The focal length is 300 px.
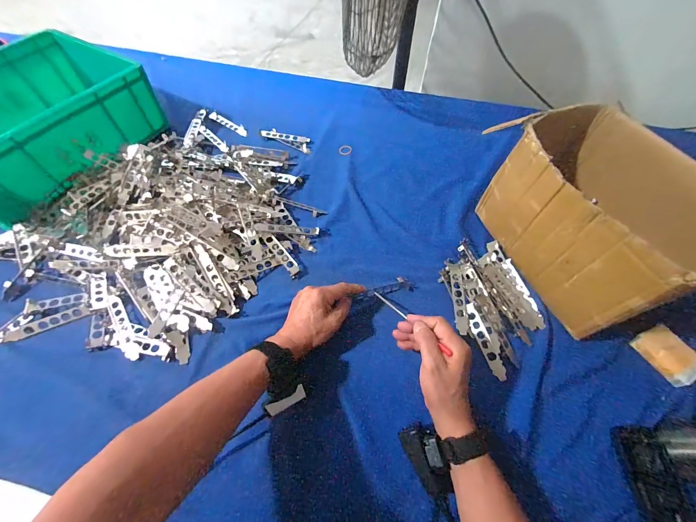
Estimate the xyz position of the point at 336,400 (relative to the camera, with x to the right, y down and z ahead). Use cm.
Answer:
(-1.7, 20.1, 43.0)

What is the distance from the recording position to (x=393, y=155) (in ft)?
2.34

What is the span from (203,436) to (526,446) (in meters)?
0.40

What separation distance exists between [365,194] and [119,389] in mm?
535

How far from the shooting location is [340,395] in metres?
0.43

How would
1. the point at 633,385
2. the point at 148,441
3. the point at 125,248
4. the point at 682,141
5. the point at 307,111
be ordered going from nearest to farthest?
the point at 148,441
the point at 633,385
the point at 125,248
the point at 307,111
the point at 682,141

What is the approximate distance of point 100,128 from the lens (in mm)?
625

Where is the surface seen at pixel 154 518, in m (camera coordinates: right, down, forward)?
(-0.152, 0.202, 0.235)

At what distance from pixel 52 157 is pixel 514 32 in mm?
1190

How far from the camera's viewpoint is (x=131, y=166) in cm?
59.0

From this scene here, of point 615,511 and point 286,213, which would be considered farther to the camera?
point 286,213

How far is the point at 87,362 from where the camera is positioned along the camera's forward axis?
0.45 metres

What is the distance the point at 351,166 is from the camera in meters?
0.69

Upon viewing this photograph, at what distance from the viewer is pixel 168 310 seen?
1.531 feet

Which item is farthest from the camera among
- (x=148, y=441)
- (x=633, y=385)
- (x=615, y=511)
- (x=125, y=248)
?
(x=125, y=248)

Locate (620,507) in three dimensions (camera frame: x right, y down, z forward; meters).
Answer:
(0.339, 0.305, 0.370)

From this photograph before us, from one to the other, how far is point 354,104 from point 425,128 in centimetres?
21.0

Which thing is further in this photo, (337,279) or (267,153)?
(267,153)

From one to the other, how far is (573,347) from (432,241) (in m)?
0.28

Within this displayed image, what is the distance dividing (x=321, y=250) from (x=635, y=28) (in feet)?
4.26

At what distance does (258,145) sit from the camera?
0.72 metres

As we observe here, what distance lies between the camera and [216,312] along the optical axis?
480 millimetres

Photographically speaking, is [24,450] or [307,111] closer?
[24,450]
